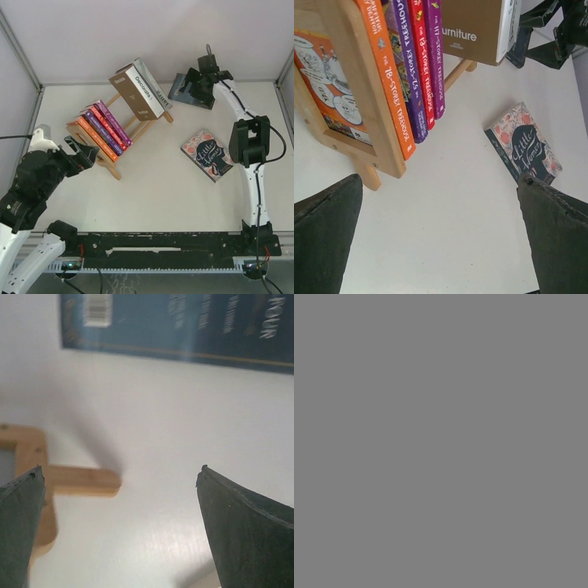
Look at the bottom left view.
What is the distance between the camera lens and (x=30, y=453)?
0.242 metres

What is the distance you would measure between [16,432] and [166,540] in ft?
0.619

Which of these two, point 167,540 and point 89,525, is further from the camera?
point 89,525

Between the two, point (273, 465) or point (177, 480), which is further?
point (177, 480)

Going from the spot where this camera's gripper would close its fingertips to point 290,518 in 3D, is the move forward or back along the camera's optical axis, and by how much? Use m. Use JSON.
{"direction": "back", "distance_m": 0.066}

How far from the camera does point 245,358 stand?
0.183m

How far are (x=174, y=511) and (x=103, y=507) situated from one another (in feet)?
0.270

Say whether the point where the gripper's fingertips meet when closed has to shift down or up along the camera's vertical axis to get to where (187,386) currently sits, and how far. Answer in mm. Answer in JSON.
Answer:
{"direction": "up", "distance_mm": 62}

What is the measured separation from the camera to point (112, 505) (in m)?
0.285

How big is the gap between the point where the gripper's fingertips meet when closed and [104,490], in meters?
0.104

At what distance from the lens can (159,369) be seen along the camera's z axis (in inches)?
8.78

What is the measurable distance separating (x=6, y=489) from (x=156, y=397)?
156 millimetres

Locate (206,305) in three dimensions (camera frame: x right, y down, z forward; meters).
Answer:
(0.039, -0.090, 0.179)

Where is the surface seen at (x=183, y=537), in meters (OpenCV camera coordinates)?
(0.036, 0.096, 0.266)

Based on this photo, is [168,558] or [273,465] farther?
[168,558]

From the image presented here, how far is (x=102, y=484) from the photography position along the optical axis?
9.72 inches

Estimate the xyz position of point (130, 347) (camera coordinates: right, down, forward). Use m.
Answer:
(-0.013, -0.074, 0.208)

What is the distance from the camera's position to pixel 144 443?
249 millimetres

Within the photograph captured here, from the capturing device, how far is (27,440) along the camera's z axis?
0.254 metres

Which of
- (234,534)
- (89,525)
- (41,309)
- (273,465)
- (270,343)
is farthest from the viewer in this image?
(89,525)

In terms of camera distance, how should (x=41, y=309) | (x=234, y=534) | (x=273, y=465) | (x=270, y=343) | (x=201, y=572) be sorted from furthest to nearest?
(x=201, y=572) > (x=41, y=309) > (x=273, y=465) > (x=270, y=343) > (x=234, y=534)

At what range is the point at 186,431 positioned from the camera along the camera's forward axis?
23.1 cm

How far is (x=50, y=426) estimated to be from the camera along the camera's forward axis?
11.11 inches

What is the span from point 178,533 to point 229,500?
174 mm

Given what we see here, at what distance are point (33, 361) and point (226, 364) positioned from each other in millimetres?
190

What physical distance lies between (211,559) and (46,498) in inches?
6.64

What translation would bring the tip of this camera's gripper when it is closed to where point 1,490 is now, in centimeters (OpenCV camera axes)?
(-4.3, 0.3, -4.9)
